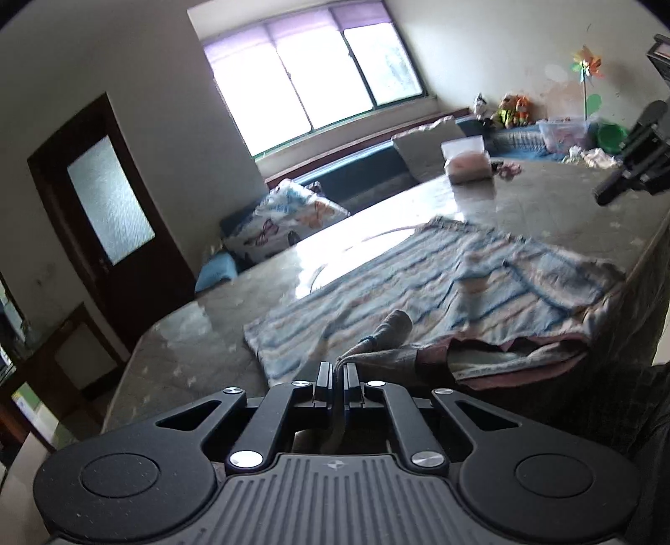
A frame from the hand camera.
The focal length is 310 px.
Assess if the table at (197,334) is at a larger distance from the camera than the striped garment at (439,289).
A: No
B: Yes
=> B
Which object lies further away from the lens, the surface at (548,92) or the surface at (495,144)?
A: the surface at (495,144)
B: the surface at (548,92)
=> A
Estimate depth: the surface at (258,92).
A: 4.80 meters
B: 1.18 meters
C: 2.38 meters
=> C
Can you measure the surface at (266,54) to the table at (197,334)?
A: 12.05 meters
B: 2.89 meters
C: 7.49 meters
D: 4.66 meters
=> B
